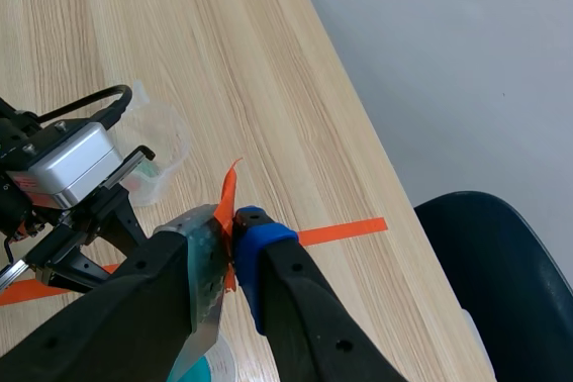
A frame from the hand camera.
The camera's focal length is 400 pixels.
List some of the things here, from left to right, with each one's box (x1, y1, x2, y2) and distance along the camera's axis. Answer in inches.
clear plastic cup: [109, 81, 191, 207]; 19.7 in
orange tape strip: [297, 217, 388, 247]; 19.9 in

